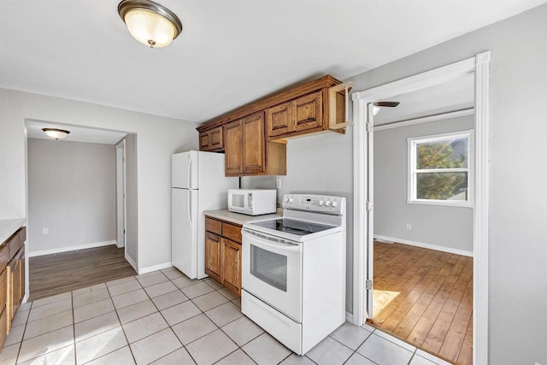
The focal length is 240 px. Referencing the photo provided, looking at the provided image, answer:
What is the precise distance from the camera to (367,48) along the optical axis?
5.99 ft

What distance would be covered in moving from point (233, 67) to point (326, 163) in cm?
129

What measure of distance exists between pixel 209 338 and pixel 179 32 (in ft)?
7.80

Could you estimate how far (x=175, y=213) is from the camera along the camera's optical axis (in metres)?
3.54

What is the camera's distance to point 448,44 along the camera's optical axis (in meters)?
1.71

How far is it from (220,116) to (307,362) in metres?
3.29

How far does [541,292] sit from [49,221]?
6.45m

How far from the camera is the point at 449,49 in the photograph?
1.71 metres

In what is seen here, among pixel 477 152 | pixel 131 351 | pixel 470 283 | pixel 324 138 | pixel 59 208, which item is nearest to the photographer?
pixel 477 152

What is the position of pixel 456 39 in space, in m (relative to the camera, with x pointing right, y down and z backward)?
(1.28, -1.00, -1.67)

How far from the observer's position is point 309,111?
227 cm

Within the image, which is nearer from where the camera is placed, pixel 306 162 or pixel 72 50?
pixel 72 50

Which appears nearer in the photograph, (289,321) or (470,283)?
(289,321)

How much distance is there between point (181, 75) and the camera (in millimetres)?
2322

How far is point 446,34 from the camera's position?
1.64 meters

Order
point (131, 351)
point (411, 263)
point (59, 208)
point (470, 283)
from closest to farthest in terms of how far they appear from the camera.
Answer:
point (131, 351) → point (470, 283) → point (411, 263) → point (59, 208)

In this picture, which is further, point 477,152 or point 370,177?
point 370,177

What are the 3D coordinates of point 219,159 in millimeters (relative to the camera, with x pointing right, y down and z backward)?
(-777, -330, -3416)

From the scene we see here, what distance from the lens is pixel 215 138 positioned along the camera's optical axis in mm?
3578

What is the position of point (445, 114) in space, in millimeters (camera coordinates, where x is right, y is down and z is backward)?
(3031, -1188, -4199)

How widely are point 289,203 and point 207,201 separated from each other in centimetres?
128

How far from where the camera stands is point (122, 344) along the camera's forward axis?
1.96 metres

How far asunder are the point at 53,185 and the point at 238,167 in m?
3.86
